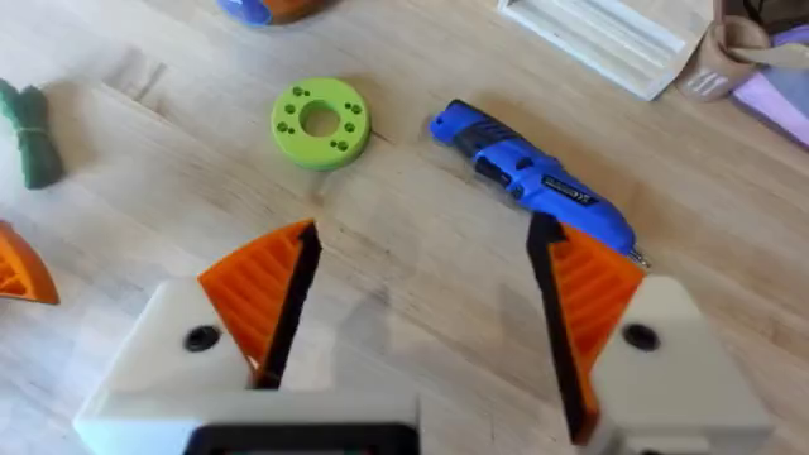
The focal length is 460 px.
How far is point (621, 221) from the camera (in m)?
0.396
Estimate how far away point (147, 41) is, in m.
0.477
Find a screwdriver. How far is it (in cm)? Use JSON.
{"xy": [537, 180], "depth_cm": 40.3}
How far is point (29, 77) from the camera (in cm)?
45.7
